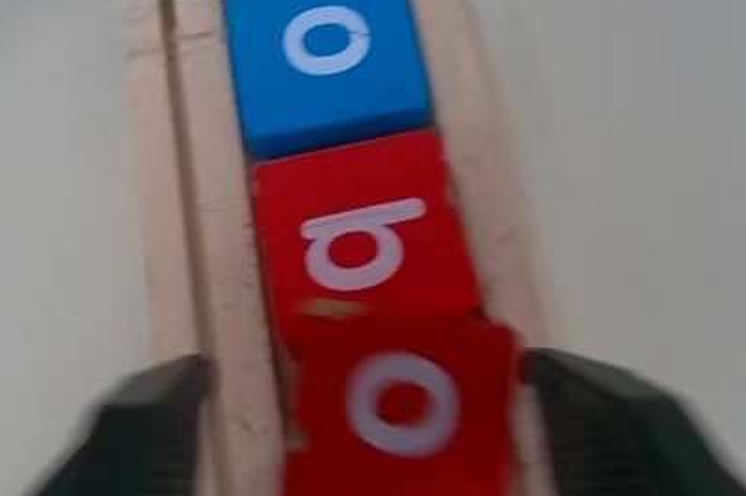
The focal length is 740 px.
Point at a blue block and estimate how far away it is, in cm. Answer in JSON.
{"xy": [328, 64], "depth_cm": 12.7}
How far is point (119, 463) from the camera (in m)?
0.07
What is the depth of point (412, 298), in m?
0.11
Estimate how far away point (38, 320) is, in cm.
12.9
